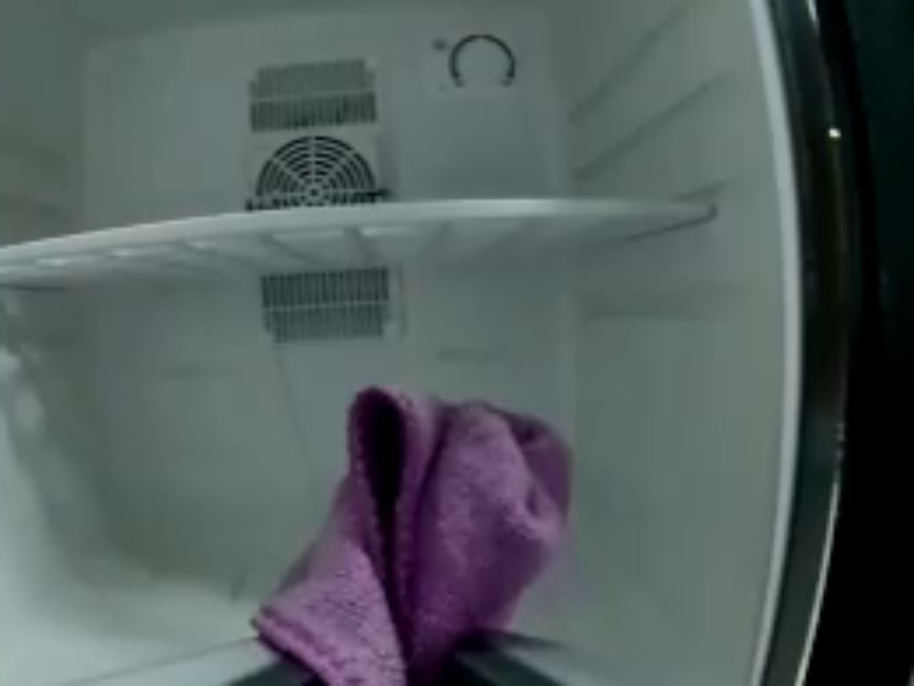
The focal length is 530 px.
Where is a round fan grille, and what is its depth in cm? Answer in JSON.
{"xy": [309, 173], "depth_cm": 34.6}
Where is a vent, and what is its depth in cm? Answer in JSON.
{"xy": [334, 92], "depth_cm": 34.6}
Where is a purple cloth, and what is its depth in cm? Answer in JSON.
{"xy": [449, 502], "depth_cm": 9.5}
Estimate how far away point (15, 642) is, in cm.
23.3
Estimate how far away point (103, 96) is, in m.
0.339
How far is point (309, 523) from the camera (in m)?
0.377
